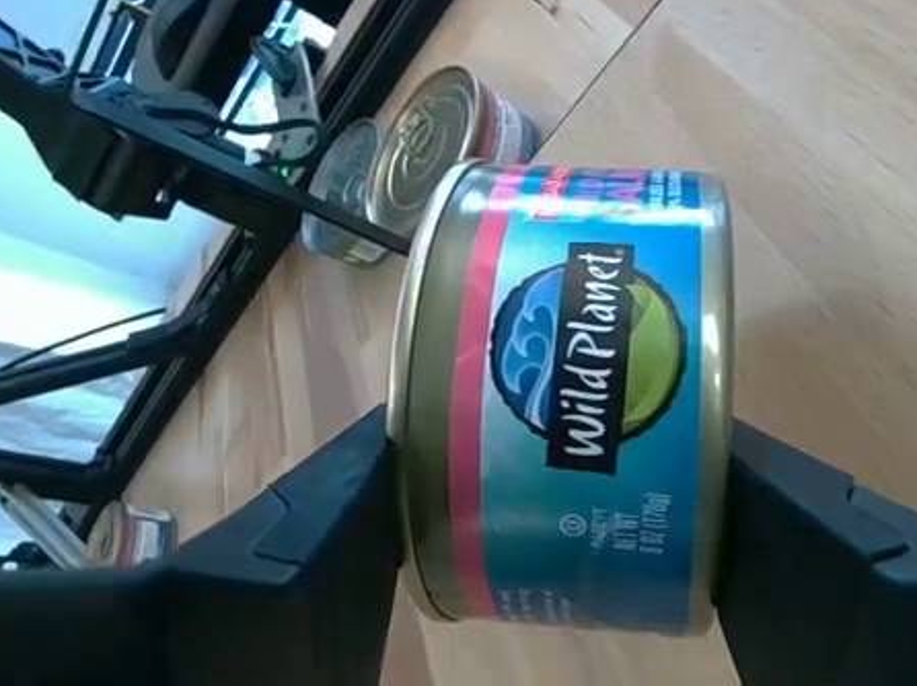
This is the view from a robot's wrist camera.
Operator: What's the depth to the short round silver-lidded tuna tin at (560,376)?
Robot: About 8.4 centimeters.
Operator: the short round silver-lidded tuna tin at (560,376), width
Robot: Around 4.4 centimeters across.
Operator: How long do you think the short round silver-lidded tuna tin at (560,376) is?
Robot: I'd guess 6.7 centimeters.
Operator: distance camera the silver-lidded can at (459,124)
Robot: 29.2 centimeters, roughly.
